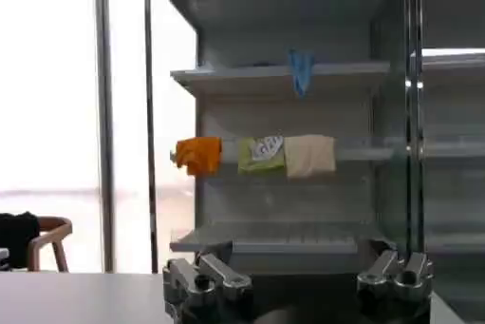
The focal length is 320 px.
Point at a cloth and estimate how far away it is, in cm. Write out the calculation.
Pixel: (309, 148)
Edge pixels: (286, 157), (333, 154)
Apparent span = √((333 - 286)² + (157 - 154)²) = 47 px
Physical span ≈ 18.4 cm
Depth = focal length · physical span / apparent span = 320 · 18.4 / 47 = 125.3 cm
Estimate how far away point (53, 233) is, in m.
1.570
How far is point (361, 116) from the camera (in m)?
1.585
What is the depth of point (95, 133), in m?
1.975
